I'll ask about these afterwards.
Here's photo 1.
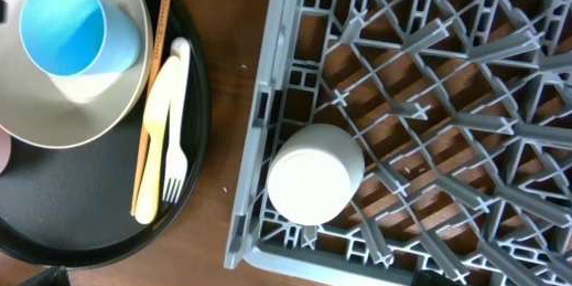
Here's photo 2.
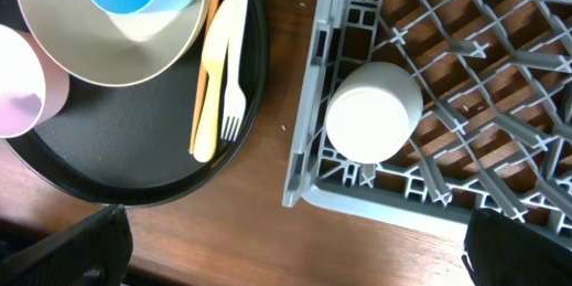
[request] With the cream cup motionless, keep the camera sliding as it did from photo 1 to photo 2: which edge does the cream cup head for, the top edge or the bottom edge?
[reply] the top edge
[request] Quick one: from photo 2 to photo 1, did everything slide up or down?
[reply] down
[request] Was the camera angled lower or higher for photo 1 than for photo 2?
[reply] higher
